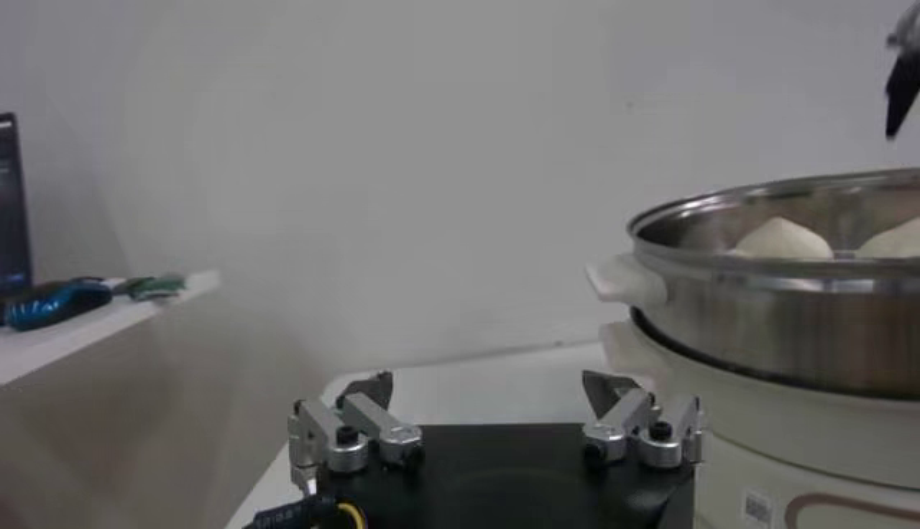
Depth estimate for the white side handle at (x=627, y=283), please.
Maybe 33.0 centimeters.
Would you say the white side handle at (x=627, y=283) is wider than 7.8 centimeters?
nope
